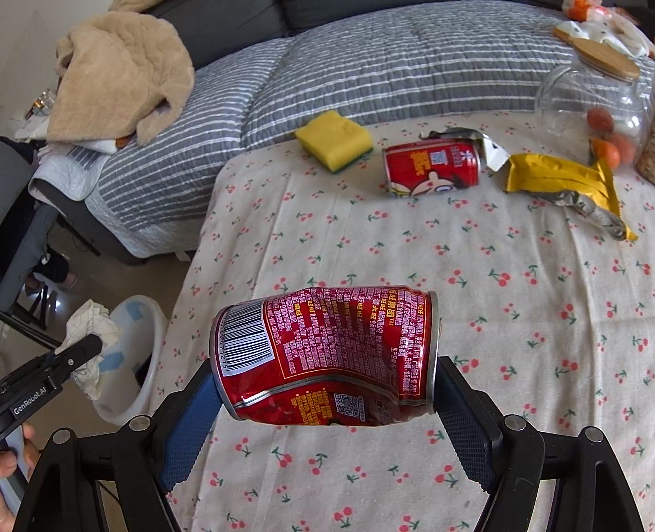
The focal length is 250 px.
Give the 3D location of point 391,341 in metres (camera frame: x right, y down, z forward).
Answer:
(0.020, 0.021, 0.092)

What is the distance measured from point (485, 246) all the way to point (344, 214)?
0.451 feet

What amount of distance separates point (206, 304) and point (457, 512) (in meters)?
0.297

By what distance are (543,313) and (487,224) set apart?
0.093 m

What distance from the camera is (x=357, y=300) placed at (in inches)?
3.91

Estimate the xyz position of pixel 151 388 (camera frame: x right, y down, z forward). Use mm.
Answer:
(-196, 126, 276)

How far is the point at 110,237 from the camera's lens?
74.8 cm

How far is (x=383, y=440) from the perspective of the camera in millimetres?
182

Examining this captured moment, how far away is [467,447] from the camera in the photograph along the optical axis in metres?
0.072

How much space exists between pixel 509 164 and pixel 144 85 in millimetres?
795

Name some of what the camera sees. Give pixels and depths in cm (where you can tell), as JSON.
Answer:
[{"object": "yellow snack wrapper", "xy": [569, 184], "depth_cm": 19.9}, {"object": "wooden lid", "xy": [606, 59]}, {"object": "dented red can", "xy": [323, 352], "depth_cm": 10.0}, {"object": "cherry-print tablecloth", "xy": [409, 254], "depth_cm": 24.9}, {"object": "yellow sponge", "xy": [333, 141], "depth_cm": 31.0}]

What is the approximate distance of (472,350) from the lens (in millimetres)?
193

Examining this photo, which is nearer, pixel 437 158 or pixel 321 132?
pixel 437 158

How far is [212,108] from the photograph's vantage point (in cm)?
46.3

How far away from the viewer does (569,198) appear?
0.200m

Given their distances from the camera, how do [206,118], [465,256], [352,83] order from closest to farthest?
[465,256]
[352,83]
[206,118]

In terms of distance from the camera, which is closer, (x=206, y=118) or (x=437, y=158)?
(x=437, y=158)

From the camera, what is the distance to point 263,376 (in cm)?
9.9
